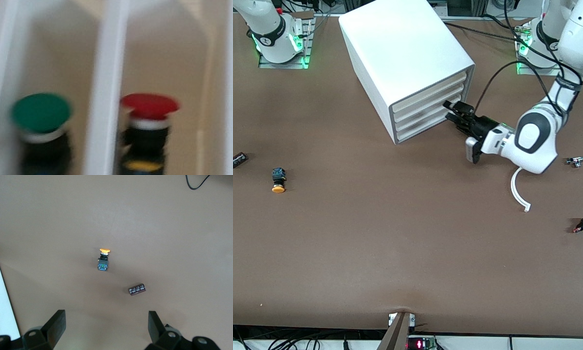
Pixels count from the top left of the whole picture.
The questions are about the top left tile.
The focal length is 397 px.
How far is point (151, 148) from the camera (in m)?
0.259
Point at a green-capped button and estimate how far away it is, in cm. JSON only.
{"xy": [42, 147], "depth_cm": 25.3}
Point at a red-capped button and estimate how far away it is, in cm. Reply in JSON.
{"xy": [145, 147], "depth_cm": 25.9}
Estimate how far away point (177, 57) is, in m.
0.273
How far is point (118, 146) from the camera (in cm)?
26.6
